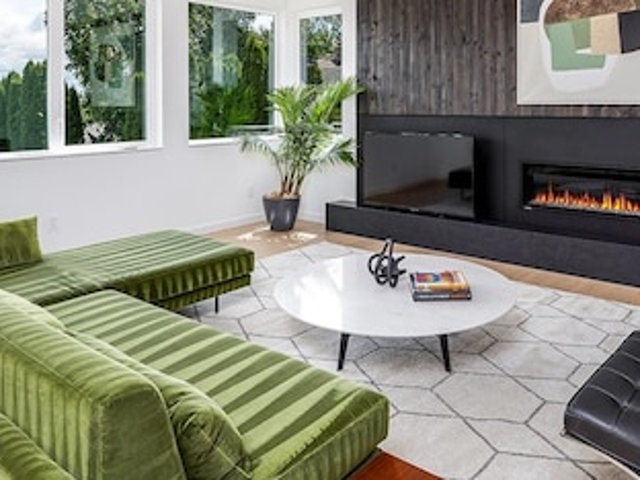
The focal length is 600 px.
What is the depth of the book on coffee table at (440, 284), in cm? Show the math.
Edge pixels: (410, 287), (470, 286)
Real size ≈ 30.7 cm
Size in pixels = √((470 − 410)² + (287 − 286)²) = 60 px
Depth = focal length × real size ÷ size in pixels = 600 × 30.7 ÷ 60 = 307.0 cm
